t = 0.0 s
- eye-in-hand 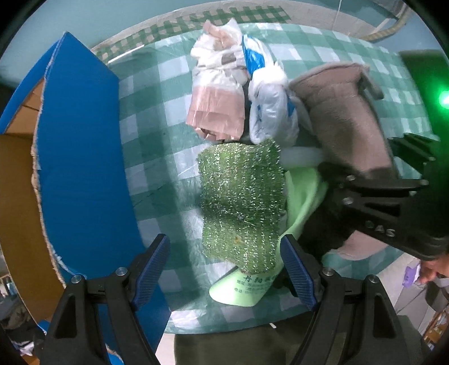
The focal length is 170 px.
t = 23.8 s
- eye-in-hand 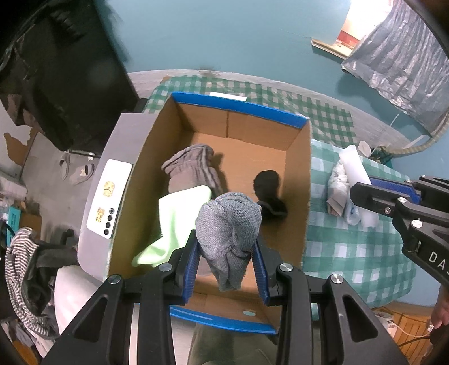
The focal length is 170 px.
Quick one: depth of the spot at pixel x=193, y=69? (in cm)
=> 81.7 cm
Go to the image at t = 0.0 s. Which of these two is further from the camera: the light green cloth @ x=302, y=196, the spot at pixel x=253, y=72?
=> The light green cloth @ x=302, y=196
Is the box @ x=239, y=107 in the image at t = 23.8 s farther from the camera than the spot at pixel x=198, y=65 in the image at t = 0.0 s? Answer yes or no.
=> Yes
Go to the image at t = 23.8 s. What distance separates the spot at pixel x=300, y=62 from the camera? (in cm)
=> 63.3 cm
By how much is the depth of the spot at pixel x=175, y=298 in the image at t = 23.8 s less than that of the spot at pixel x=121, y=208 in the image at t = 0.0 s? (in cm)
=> 8.1 cm
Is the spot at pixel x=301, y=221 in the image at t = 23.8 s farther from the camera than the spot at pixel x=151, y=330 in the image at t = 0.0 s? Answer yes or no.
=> Yes
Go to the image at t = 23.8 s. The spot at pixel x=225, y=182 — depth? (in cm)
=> 31.6 cm
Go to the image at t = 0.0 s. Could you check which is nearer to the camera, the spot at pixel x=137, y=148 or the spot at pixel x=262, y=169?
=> The spot at pixel x=262, y=169
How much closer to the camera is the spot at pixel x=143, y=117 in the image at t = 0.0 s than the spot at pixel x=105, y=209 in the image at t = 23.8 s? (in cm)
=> 12.5 cm
